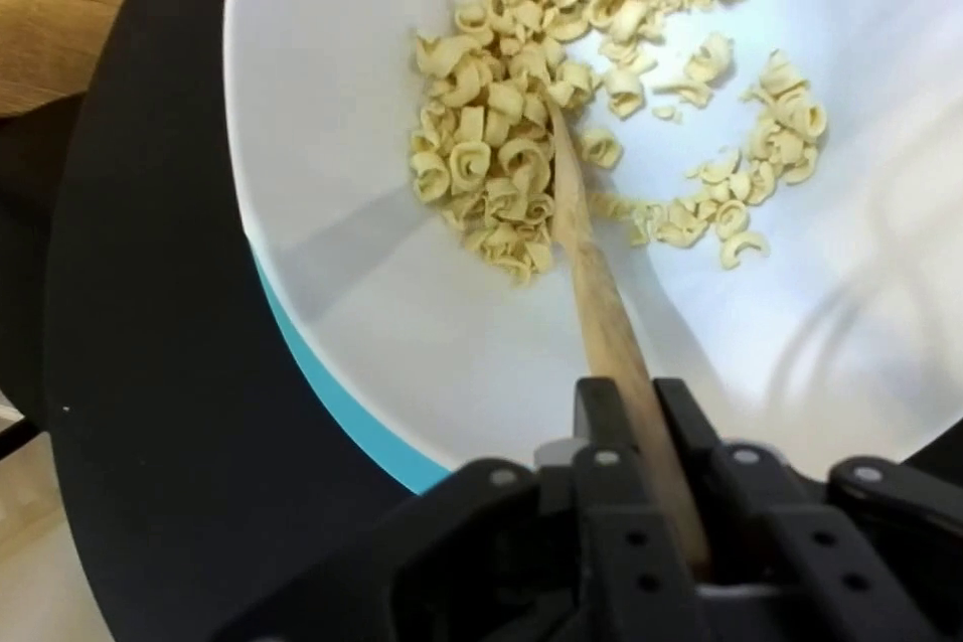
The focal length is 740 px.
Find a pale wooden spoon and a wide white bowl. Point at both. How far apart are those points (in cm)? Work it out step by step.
Pale wooden spoon: pixel (615, 358), depth ≈ 17.7 cm
Wide white bowl: pixel (838, 345), depth ≈ 29.2 cm
Offset across the image ≈ 10.5 cm
Depth offset = 29.2 - 17.7 = 11.5 cm
Distance = √(offset across the image² + depth offset²) = √(10.5² + 11.5²) = 15.6 cm
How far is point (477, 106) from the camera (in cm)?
33.4
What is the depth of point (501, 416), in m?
0.304
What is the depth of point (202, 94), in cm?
41.1
